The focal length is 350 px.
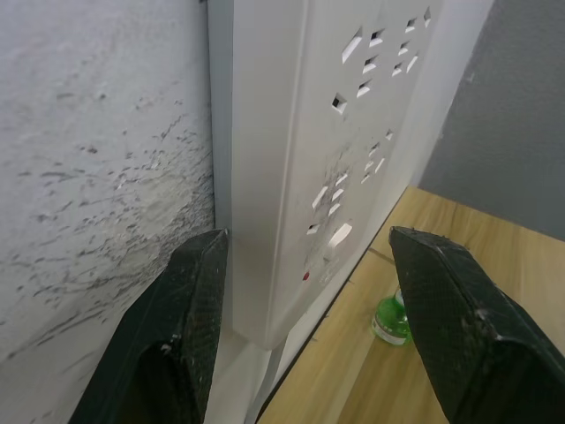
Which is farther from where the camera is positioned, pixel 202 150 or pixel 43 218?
pixel 202 150

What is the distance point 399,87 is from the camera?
12.4 centimetres

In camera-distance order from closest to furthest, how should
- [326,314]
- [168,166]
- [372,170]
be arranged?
1. [168,166]
2. [372,170]
3. [326,314]

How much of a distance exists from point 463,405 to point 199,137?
8.2cm

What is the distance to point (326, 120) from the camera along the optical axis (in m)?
0.088

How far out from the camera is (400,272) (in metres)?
0.092

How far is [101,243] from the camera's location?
79 mm

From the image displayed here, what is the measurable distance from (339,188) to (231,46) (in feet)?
0.206

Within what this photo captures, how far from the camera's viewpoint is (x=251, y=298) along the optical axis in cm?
11.5

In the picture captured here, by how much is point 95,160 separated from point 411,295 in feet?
0.254

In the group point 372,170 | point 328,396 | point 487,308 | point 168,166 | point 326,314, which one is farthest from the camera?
point 326,314

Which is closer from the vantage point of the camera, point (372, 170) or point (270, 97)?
point (270, 97)

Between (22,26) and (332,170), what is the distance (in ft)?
0.252

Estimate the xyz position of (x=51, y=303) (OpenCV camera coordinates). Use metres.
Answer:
(-0.048, 0.020, 0.074)

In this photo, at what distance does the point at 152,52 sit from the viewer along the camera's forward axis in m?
0.070

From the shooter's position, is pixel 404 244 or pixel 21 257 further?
pixel 404 244

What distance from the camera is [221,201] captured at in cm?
10.4

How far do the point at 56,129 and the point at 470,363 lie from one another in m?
0.084

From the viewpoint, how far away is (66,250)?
0.236ft

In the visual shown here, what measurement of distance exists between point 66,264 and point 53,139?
2.7 cm

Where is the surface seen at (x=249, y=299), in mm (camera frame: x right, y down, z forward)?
(-10, 30, 116)

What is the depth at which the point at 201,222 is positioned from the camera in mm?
106

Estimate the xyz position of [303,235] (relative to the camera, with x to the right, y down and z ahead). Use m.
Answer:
(0.007, 0.008, 0.107)
